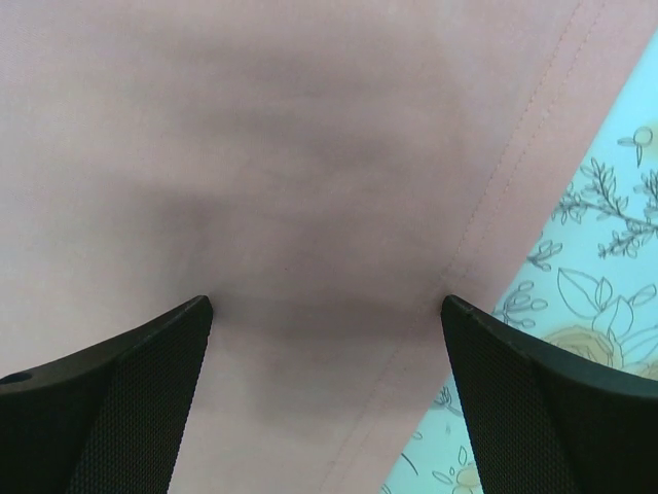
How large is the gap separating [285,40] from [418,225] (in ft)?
0.248

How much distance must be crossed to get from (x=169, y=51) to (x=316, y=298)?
9.7cm

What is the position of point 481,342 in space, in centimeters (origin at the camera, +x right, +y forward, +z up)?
(4.1, 10.9, -2.5)

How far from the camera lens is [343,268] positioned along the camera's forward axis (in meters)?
0.150

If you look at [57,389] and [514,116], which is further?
[514,116]

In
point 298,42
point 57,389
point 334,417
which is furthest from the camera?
point 334,417

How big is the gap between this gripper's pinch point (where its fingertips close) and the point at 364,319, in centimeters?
1.8

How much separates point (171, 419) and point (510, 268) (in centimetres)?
12.4

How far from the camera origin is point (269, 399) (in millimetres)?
168

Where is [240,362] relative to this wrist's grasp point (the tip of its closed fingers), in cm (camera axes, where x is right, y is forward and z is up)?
(-3.5, 1.4, -2.6)

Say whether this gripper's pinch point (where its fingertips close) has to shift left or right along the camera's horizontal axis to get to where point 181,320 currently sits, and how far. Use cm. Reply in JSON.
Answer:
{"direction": "left", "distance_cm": 4.2}

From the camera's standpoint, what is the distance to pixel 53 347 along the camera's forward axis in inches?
6.34

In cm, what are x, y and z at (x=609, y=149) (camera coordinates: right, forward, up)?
(9.5, 13.6, 3.5)

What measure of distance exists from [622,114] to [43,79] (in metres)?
0.191

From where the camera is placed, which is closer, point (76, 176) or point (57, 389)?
point (57, 389)

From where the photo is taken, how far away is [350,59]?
0.128 m

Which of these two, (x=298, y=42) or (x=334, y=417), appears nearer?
(x=298, y=42)

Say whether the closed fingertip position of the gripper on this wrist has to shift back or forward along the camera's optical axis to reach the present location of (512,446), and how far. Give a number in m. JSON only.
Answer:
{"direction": "back", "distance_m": 0.058}

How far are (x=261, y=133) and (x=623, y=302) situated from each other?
5.86 inches

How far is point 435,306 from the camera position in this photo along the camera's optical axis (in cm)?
15.5

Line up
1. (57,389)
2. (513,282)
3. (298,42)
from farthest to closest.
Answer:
(513,282) > (298,42) > (57,389)

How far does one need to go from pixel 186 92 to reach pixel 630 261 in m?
0.169

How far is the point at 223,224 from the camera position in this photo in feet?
0.476

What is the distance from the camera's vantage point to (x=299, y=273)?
151 millimetres

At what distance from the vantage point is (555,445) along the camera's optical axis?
2.89 inches

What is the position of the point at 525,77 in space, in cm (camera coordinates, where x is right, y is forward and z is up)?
(6.4, 13.0, 5.6)

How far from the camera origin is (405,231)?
0.146 metres
